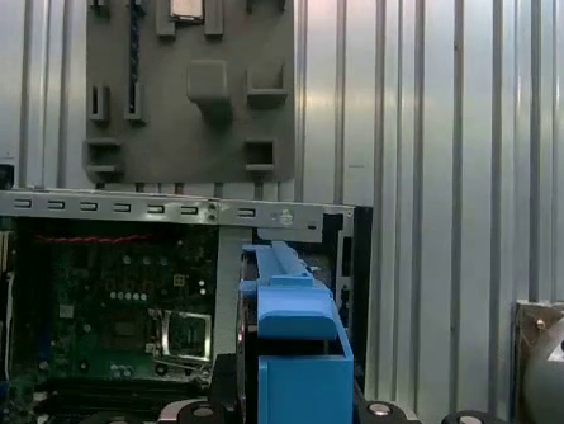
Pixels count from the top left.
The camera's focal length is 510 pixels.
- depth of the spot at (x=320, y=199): 50.9 cm
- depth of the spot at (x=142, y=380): 48.4 cm
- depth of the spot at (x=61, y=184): 49.2 cm
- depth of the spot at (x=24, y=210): 32.1 cm
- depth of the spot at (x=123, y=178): 49.1 cm
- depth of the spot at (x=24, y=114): 48.8 cm
